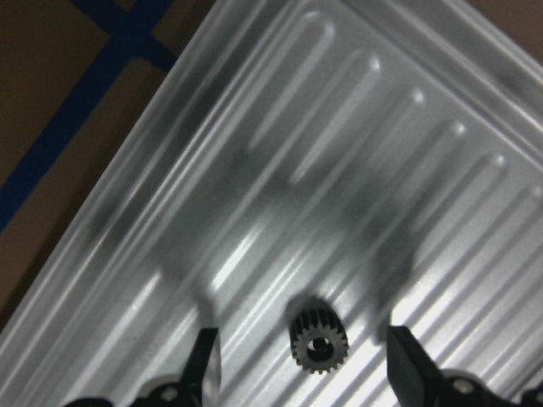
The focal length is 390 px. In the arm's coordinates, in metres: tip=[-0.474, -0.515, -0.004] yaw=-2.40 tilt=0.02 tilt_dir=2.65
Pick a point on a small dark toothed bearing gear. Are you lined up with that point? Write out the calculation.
Small dark toothed bearing gear: at (319, 345)
Going straight down, the gripper lands at: (302, 345)
Offset right in the picture ≈ 0.005 m
Offset up in the picture ≈ 0.006 m
Picture right, in the arm's axes = (cos(yaw), sin(yaw)) = (cos(-2.40), sin(-2.40)) = (-0.737, -0.675)
Picture up, in the arm's axes = (-sin(yaw), cos(yaw)) = (0.675, -0.737)
Move = offset right * picture right + offset up * picture up = 0.005 * (-0.737, -0.675) + 0.006 * (0.675, -0.737) = (0.000, -0.008) m
Target = tip + move = (-0.474, -0.515) + (0.000, -0.008) = (-0.474, -0.523) m
Distance to move = sqrt(0.000^2 + (-0.008)^2) = 0.008 m
Lined up (within 0.02 m)? 0.008 < 0.02, so yes
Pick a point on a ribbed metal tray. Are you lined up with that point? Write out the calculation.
Ribbed metal tray: at (340, 152)
Going straight down, the gripper lands at: (302, 345)
Offset right in the picture ≈ 0.015 m
Offset up in the picture ≈ 0.077 m
Picture right, in the arm's axes = (cos(yaw), sin(yaw)) = (cos(-2.40), sin(-2.40)) = (-0.737, -0.675)
Picture up, in the arm's axes = (-sin(yaw), cos(yaw)) = (0.675, -0.737)
Move = offset right * picture right + offset up * picture up = 0.015 * (-0.737, -0.675) + 0.077 * (0.675, -0.737) = (0.041, -0.067) m
Target = tip + move = (-0.474, -0.515) + (0.041, -0.067) = (-0.433, -0.582) m
Distance to move = sqrt(0.041^2 + (-0.067)^2) = 0.079 m
Lined up (within 0.02 m)? 0.079 >= 0.02, so no
